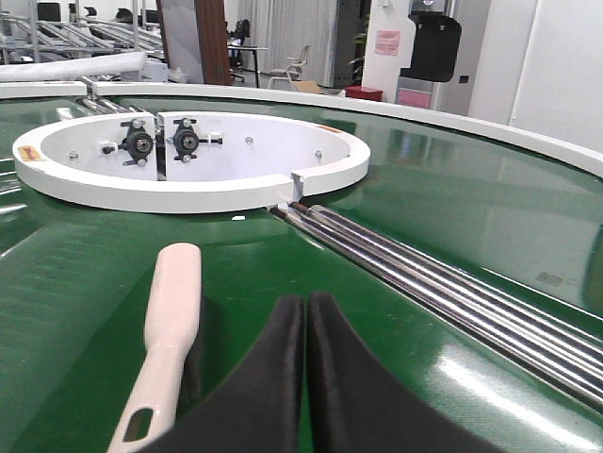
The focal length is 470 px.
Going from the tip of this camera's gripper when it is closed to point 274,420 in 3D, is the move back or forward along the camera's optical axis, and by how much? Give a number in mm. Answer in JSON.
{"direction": "back", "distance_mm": 55}

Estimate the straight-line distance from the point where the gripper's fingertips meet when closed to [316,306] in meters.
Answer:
0.016

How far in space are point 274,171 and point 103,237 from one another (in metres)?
0.621

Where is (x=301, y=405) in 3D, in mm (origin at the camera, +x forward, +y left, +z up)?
(103, 1, -43)

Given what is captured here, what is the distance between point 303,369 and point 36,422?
0.279m

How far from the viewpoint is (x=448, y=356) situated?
0.400 meters

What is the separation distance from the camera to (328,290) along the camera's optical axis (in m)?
0.485

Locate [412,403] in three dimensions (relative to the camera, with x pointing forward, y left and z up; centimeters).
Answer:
(7.1, -1.6, -2.9)

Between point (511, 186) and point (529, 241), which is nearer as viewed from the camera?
point (529, 241)

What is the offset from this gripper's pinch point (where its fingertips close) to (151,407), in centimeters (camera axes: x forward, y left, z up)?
(10.2, 7.3, -6.3)

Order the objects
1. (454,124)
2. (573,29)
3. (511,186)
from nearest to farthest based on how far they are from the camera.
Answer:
(511,186)
(454,124)
(573,29)

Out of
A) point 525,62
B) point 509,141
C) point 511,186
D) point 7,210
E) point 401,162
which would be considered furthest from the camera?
point 525,62

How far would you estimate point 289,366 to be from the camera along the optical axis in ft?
0.276

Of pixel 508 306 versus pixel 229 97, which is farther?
pixel 229 97

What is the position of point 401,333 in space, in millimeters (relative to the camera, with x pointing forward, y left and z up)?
(425, -89, -112)

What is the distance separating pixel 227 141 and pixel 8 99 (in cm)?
65.4

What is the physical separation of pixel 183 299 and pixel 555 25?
135.05 inches

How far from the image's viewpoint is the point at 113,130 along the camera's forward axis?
993mm

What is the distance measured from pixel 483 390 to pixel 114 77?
189.7 centimetres

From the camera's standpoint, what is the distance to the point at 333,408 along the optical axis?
7.0 centimetres

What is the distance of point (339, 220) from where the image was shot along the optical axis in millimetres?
673

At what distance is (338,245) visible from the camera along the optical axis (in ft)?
1.936

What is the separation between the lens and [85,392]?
1.086ft

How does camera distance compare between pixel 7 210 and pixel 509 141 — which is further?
pixel 509 141

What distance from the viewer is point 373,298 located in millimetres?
476

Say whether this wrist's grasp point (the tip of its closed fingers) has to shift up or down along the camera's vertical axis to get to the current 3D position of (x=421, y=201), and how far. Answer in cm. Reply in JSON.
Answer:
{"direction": "up", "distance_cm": 4.6}

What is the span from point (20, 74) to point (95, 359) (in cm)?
170.3
